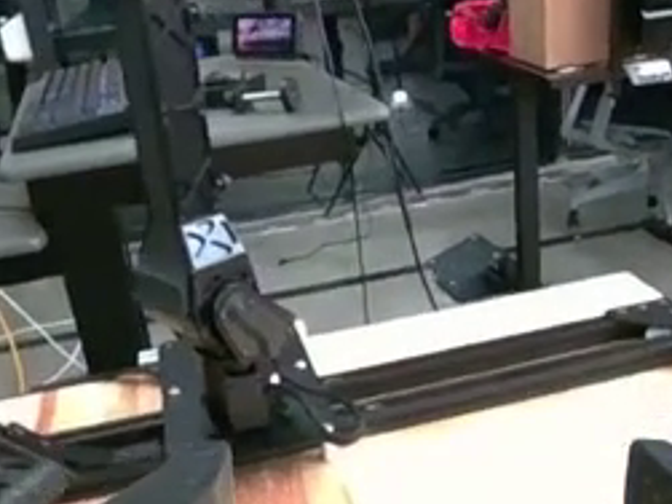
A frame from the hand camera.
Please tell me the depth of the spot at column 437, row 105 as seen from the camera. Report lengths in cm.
I'd estimate 375.3cm.

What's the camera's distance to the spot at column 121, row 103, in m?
Roughly 1.108m.

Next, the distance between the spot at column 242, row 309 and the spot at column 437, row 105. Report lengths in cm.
My estimate is 325.4cm.

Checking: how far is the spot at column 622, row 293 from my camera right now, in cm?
81.7cm from the camera.

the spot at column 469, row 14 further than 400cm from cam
no

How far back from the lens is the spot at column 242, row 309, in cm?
That's 60.6cm.

